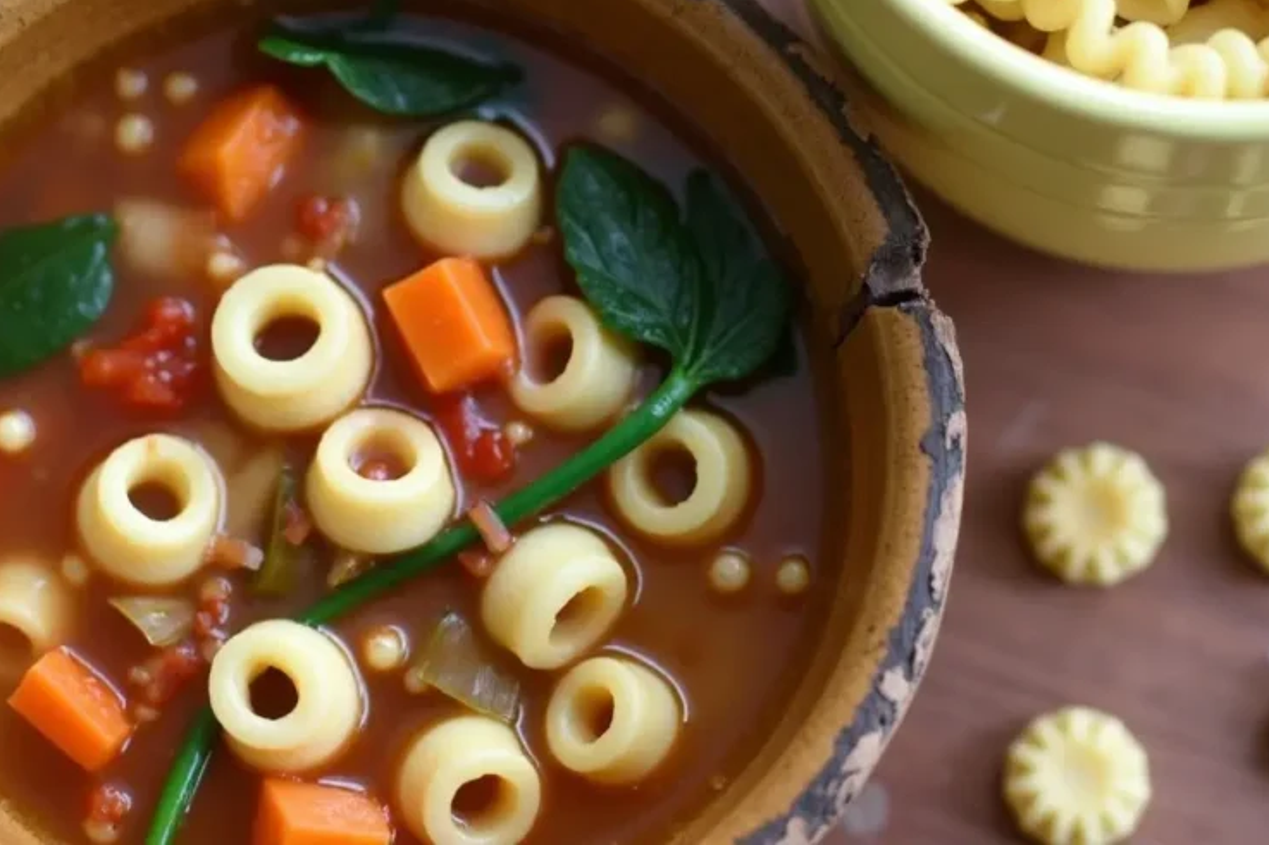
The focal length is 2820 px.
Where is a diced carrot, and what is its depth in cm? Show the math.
Position in the image: (453, 324)
Opposite edges: (419, 271), (488, 379)
Apparent span = √((488 - 419)² + (379 - 271)²) = 128 px
True span ≈ 1.2 cm
Depth = focal length × true span / apparent span = 2820 × 1.2 / 128 = 26.4 cm
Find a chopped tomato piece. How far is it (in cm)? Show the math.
Position in the image: (154, 360)
Opposite edges: (88, 386), (197, 329)
Apparent span = √((197 - 88)² + (386 - 329)²) = 123 px
True span ≈ 1.2 cm
Depth = focal length × true span / apparent span = 2820 × 1.2 / 123 = 27.5 cm
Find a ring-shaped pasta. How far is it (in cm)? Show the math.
Position in the image: (303, 374)
Opposite edges: (259, 267), (319, 425)
Apparent span = √((319 - 259)² + (425 - 267)²) = 169 px
True span ≈ 1.7 cm
Depth = focal length × true span / apparent span = 2820 × 1.7 / 169 = 28.4 cm
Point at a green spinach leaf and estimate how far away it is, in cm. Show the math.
Position in the image: (396, 71)
Opposite edges: (260, 45), (519, 81)
Apparent span = √((519 - 260)² + (81 - 45)²) = 261 px
True span ≈ 2.6 cm
Depth = focal length × true span / apparent span = 2820 × 2.6 / 261 = 28.1 cm
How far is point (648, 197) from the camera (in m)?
0.280
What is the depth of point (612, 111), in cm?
28.5
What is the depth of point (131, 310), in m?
0.281
